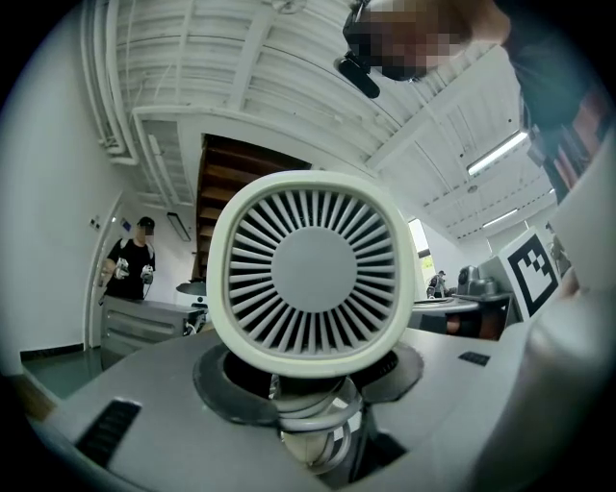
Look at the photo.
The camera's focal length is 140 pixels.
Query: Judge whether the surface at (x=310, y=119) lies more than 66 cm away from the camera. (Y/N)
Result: Y.
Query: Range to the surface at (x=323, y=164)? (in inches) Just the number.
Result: 59.2
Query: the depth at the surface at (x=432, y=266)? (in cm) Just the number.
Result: 404.9
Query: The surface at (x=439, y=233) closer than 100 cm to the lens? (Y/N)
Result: N.
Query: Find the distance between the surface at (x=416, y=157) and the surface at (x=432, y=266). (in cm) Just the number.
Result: 418.8
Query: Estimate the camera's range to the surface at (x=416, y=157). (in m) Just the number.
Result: 1.525
